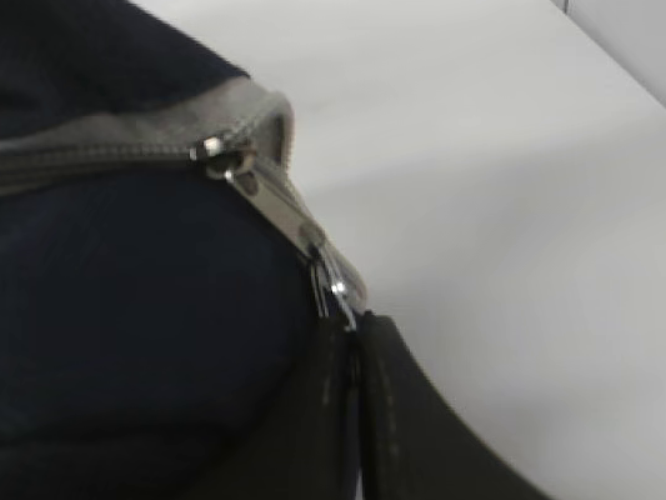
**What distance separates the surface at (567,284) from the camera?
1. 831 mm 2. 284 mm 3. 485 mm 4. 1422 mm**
2. 284 mm

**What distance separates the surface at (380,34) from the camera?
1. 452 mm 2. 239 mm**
1. 452 mm

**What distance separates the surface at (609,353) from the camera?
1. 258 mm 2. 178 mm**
1. 258 mm

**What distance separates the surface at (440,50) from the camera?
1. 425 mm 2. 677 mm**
1. 425 mm

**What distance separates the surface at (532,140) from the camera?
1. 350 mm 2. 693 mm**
1. 350 mm

